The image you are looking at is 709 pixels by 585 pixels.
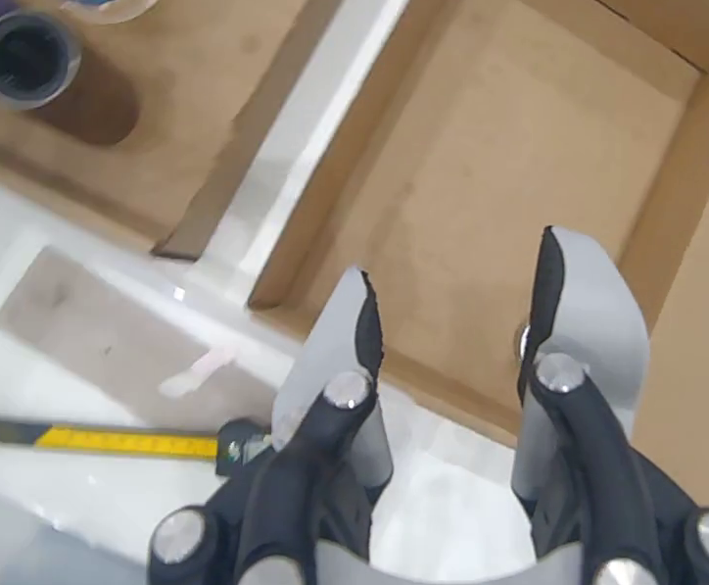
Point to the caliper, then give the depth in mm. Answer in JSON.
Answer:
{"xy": [86, 441], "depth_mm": 314}

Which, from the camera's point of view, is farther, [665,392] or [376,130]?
[376,130]

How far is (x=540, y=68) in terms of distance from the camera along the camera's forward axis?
31.3 centimetres

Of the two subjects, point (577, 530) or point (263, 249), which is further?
point (263, 249)

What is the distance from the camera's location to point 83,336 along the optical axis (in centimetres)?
32.3

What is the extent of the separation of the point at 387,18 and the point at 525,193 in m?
0.155

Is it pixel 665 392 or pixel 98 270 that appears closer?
pixel 665 392

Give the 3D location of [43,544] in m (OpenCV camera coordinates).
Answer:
(-0.184, 0.149, 0.311)

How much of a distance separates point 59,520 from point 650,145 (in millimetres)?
474

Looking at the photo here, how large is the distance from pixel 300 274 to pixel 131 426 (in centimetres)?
13.9

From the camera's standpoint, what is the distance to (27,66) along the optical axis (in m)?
0.267

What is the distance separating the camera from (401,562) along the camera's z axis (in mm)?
321

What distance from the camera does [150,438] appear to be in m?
0.313

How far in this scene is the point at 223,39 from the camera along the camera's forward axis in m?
0.319

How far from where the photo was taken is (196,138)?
1.051 ft

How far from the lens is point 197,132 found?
32.0cm

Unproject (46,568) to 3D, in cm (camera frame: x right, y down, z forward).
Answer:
(-17.3, 15.6, 29.5)

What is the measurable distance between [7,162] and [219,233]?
135 millimetres
